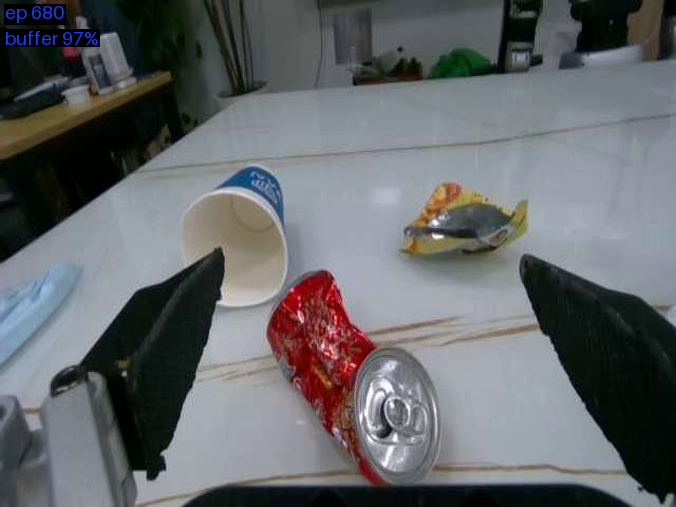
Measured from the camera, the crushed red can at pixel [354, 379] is 18.2 centimeters away.
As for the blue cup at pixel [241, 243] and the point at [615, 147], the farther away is the point at [615, 147].
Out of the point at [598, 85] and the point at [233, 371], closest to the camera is the point at [233, 371].
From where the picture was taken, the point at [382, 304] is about 28.8 centimeters away.
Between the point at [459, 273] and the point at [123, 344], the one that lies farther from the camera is the point at [459, 273].
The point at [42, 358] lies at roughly 29.7 centimeters from the camera.
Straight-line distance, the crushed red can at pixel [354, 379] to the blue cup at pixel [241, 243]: 17.9 centimeters.
